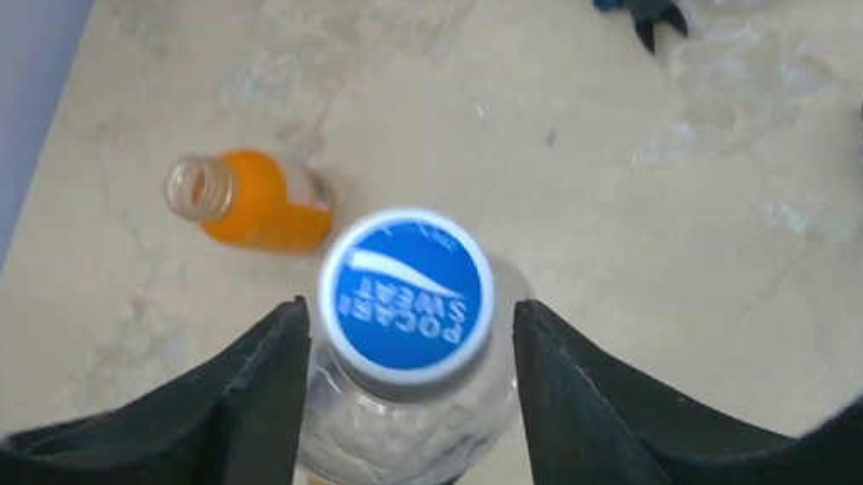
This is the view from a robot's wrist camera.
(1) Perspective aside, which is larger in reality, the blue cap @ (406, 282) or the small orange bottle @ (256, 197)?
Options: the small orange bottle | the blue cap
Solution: the small orange bottle
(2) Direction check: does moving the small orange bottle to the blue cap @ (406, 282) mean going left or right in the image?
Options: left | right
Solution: right
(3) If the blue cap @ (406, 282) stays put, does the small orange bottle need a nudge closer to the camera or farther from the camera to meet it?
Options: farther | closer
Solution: closer
